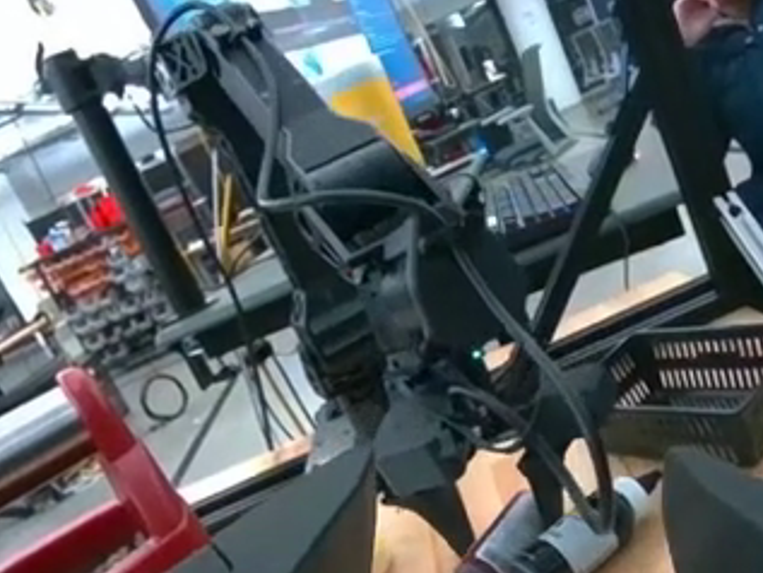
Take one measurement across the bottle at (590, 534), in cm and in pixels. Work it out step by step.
Physical size ~ 3.4 cm
Edges: (569, 513), (612, 555)
Size in the image = sqrt((612 - 569)**2 + (555 - 513)**2) = 60 px
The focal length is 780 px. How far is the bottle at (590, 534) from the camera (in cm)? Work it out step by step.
Distance = focal length * physical size / size in the image = 780 * 3.4 / 60 = 44.2 cm
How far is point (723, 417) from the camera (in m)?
0.480
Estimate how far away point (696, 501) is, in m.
0.095
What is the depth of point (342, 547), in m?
0.083
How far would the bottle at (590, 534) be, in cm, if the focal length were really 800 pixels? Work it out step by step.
Distance = focal length * physical size / size in the image = 800 * 3.4 / 60 = 45.3 cm
